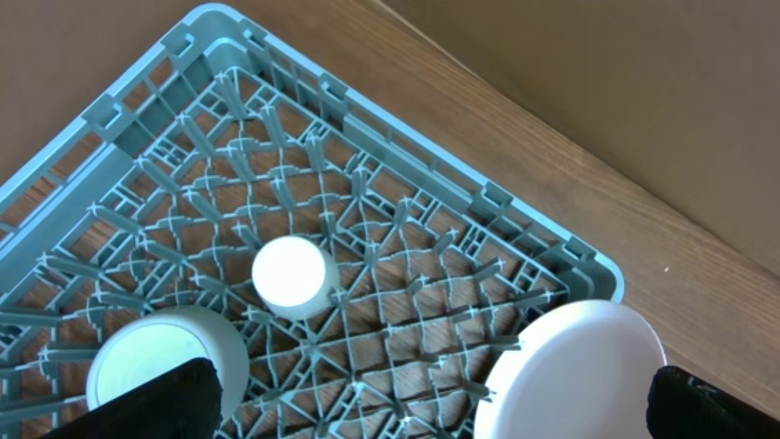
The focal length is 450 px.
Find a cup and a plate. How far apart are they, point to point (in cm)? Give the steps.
Cup: at (290, 275), depth ≈ 36.0 cm
Plate: at (573, 381), depth ≈ 39.1 cm
Offset in the image plane ≈ 25.6 cm
Depth offset = 39.1 - 36.0 = 3.1 cm
Distance = √(offset in the image plane² + depth offset²) = √(25.6² + 3.1²) = 25.8 cm
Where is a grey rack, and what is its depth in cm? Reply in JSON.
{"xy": [409, 238], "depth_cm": 49.4}
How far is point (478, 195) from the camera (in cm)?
44.8
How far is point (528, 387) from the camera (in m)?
0.418
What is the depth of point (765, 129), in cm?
40.3
